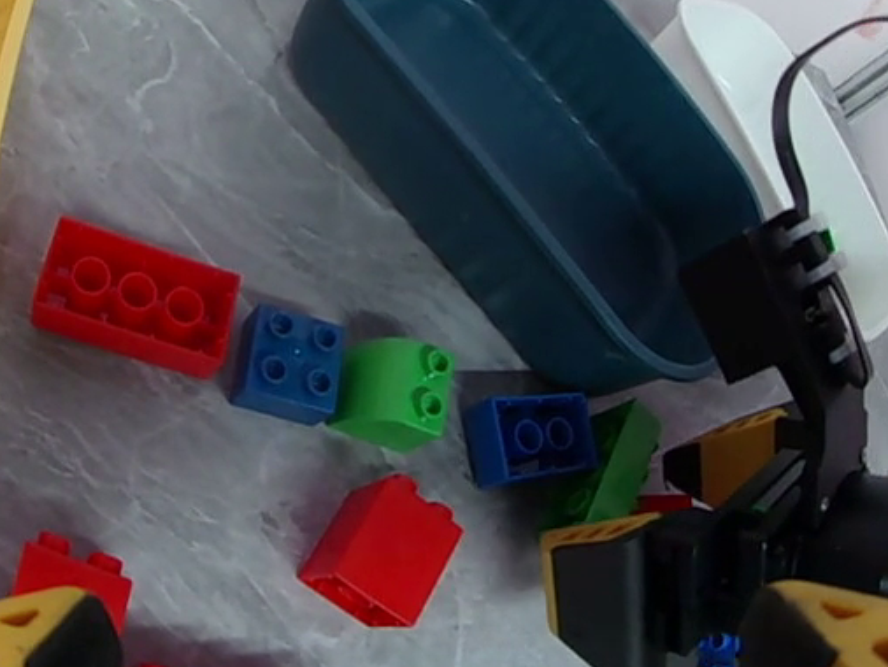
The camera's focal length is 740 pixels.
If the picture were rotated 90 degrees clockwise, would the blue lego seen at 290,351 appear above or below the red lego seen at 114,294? Below.
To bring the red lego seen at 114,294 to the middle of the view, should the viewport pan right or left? Left.
